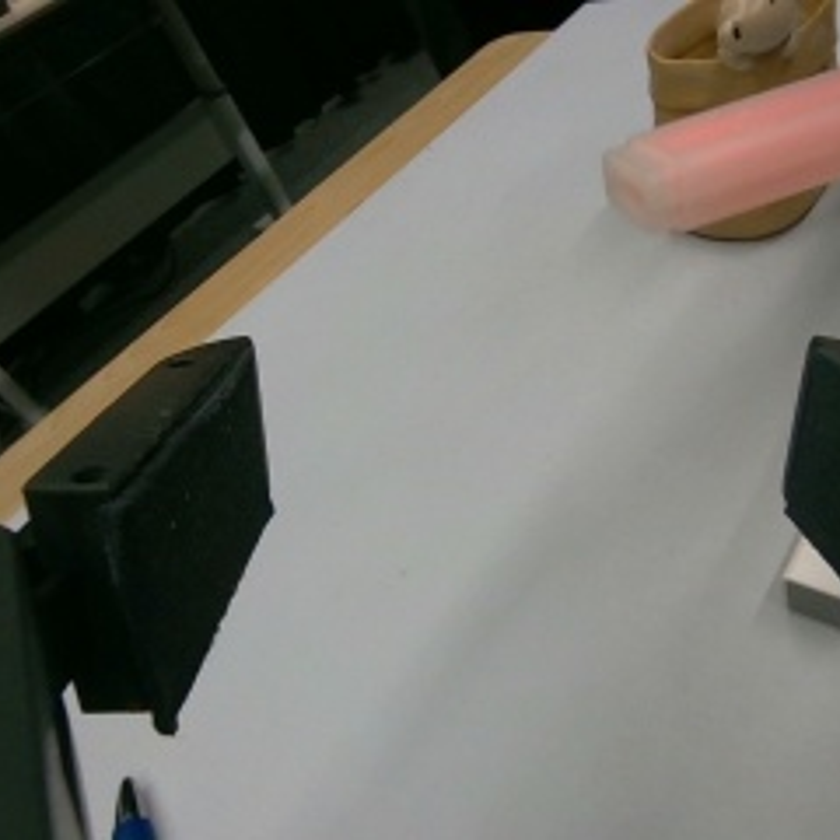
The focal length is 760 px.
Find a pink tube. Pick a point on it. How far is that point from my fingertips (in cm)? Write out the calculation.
Where the fingertips would meet: at (544, 433), depth ≈ 11.2 cm
Pink tube: at (768, 148), depth ≈ 14.5 cm
Ahead = object depth − fingertip depth = 14.5 − 11.2 = 3.3 cm
Right of the fingertips ≈ 4.6 cm
Down from the fingertips ≈ -5.4 cm
Straight-line distance = √(ahead² + right² + down²) = √(3.3² + 4.6² + (-5.4)²) = 7.8 cm
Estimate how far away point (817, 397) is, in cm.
10.1
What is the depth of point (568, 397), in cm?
29.9
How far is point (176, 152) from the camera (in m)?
1.737
